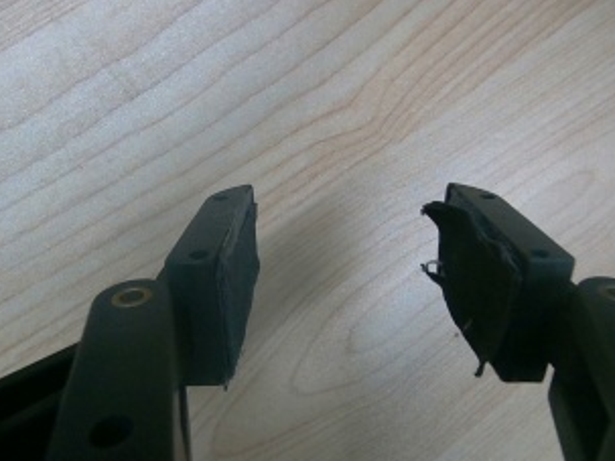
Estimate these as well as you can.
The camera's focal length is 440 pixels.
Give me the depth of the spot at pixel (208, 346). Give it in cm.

Approx. 8.0 centimeters.

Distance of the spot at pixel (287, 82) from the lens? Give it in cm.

Approx. 13.7 centimeters.

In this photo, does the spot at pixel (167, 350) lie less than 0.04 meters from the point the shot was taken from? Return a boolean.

False

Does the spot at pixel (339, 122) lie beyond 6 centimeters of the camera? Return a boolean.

True

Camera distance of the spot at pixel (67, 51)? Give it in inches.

Approx. 5.1 inches.

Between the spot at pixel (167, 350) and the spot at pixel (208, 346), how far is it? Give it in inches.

Approx. 0.7 inches.

